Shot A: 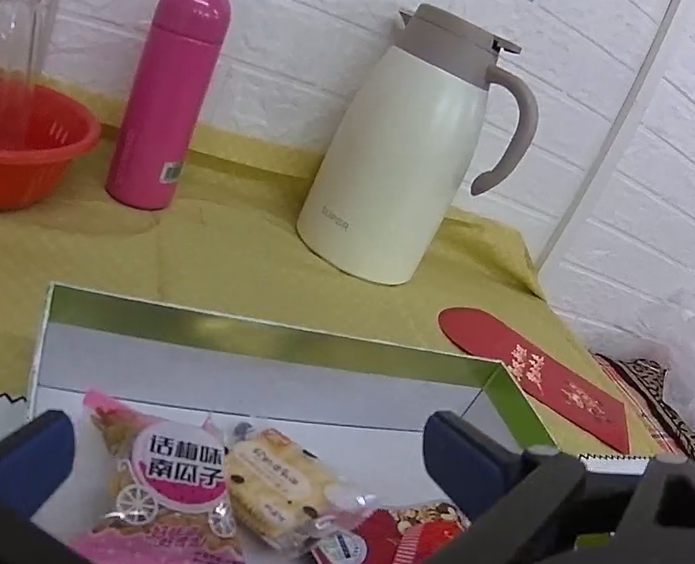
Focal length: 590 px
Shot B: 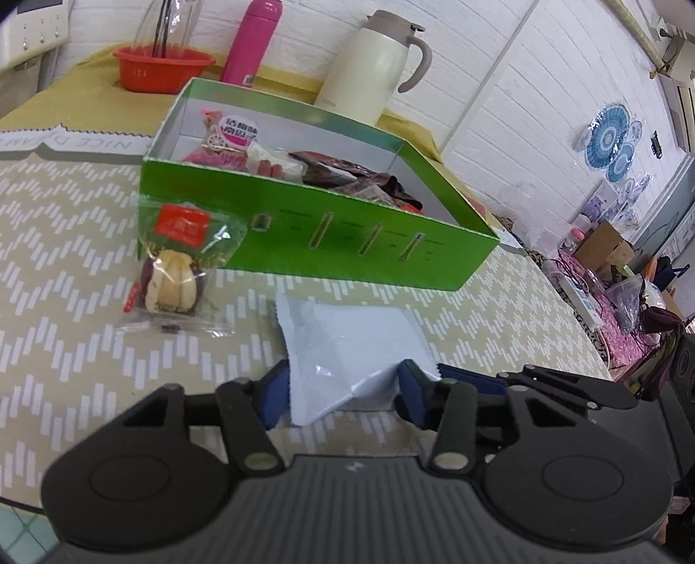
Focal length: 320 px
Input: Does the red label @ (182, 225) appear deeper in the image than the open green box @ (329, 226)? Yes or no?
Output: no
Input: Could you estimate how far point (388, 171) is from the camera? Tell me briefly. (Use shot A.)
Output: 51.2 centimeters.
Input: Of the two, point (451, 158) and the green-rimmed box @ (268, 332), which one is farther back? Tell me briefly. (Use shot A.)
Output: Point (451, 158), by depth.
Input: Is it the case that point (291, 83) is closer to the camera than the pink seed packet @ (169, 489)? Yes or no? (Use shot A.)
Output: no
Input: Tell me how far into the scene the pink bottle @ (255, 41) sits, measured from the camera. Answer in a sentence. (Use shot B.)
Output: It's about 40.1 centimeters away.
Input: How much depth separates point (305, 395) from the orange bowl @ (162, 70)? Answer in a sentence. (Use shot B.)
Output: That's about 17.9 centimeters.
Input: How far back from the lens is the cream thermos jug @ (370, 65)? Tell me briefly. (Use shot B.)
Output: Close to 47.2 centimeters.
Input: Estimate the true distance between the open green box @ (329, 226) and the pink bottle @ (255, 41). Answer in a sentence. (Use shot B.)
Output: It's about 45.3 centimeters.
